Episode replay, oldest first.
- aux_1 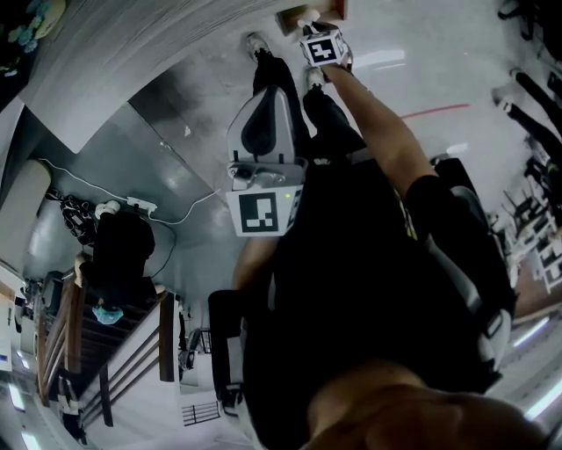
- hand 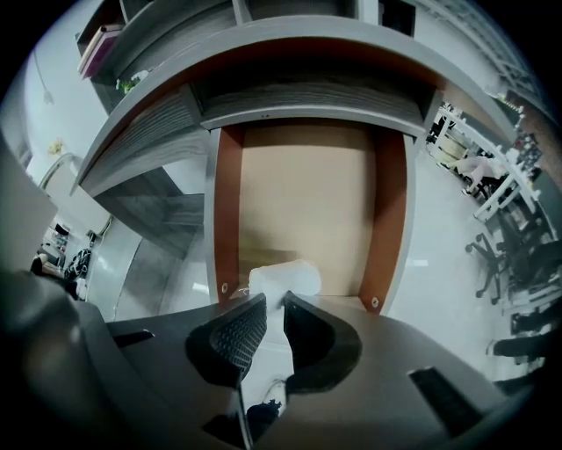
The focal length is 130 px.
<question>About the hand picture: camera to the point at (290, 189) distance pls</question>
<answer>About 15.3 centimetres.</answer>
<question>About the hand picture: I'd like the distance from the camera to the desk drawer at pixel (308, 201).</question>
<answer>About 15.2 centimetres.</answer>
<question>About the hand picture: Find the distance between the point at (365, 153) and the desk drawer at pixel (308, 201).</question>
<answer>About 9.7 centimetres.</answer>
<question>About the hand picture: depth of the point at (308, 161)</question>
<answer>About 14.5 centimetres.</answer>
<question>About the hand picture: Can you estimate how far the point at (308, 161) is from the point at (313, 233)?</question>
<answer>About 8.7 centimetres.</answer>
